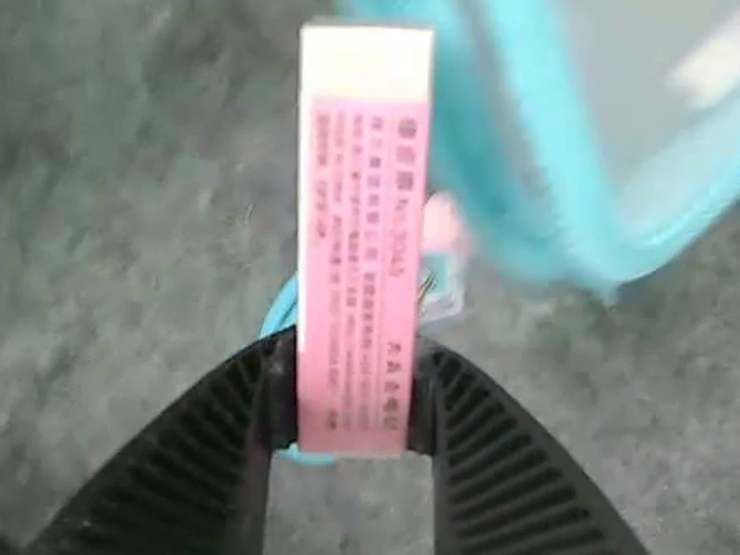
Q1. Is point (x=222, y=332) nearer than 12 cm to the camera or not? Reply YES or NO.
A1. NO

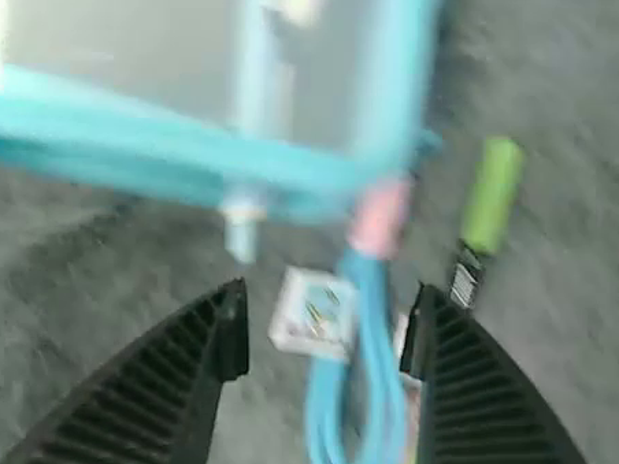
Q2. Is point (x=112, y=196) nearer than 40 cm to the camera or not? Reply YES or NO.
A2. YES

